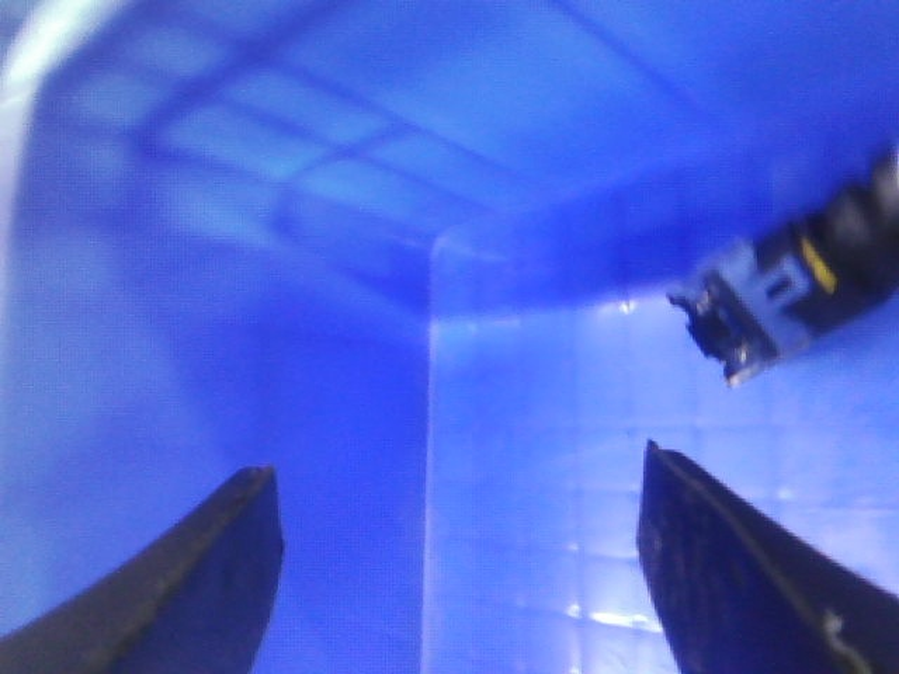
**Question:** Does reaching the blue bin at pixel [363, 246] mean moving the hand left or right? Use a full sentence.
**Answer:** In this image, the blue bin at pixel [363, 246] sits on the gripper's left.

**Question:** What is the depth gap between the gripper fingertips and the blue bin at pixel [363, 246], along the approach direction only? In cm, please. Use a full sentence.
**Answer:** The forward offset of the blue bin at pixel [363, 246] from the gripper's fingertips along the tool axis is 16.7 cm.

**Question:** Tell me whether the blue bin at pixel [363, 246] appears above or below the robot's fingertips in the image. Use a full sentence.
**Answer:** The blue bin at pixel [363, 246] appears above the robot's fingertips in the image.

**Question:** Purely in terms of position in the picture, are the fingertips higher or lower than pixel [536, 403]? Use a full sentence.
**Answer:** The fingertips are lower in the picture.

